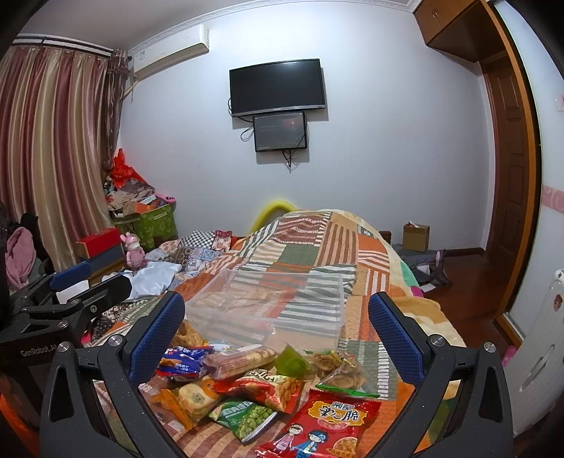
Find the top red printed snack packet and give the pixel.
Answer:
[326, 425]

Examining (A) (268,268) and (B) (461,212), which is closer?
(A) (268,268)

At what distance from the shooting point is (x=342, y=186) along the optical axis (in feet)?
5.388

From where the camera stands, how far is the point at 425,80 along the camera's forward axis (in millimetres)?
1186

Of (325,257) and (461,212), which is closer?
(325,257)

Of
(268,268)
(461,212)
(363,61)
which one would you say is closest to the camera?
(268,268)

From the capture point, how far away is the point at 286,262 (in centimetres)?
64.0

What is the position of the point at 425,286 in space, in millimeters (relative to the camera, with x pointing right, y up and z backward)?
(1117, -393, -1310)

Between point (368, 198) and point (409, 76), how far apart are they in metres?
1.188

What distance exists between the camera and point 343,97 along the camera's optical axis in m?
1.404

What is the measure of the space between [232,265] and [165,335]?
0.564m

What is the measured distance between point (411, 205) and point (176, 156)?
2131mm

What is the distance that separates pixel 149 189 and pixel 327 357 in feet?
7.052

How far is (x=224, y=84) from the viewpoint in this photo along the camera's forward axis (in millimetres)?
1505

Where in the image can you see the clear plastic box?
[271,310]

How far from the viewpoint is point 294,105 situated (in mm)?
1429

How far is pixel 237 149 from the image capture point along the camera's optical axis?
1679 millimetres

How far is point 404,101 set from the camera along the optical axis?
4.301 feet

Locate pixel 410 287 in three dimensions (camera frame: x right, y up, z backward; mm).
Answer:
(377, -151, -514)
